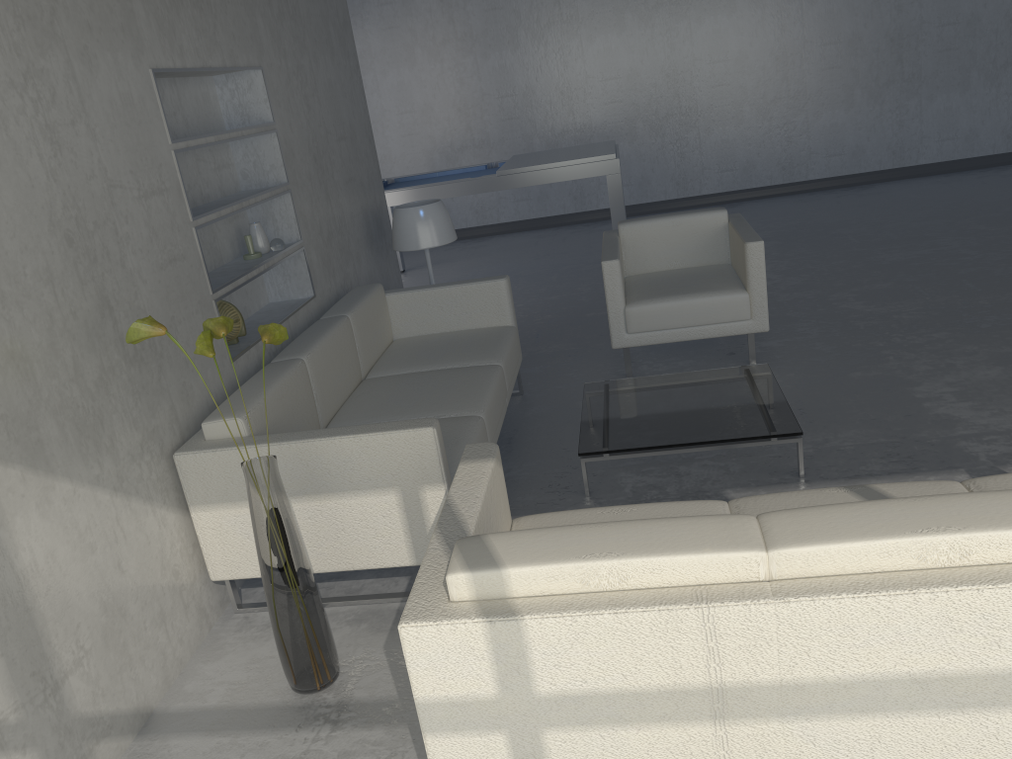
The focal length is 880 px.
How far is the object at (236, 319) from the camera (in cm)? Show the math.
Edge pixels: (223, 299), (236, 344)
Actual size ≈ 17.5 cm
Size in pixels = √((236 - 223)² + (344 - 299)²) = 47 px
Distance = focal length · actual size / size in pixels = 880 · 17.5 / 47 = 327.7 cm
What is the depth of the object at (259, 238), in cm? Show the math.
Edge pixels: (256, 222), (262, 254)
Actual size ≈ 13.7 cm
Size in pixels = √((262 - 256)² + (254 - 222)²) = 33 px
Distance = focal length · actual size / size in pixels = 880 · 13.7 / 33 = 365.3 cm
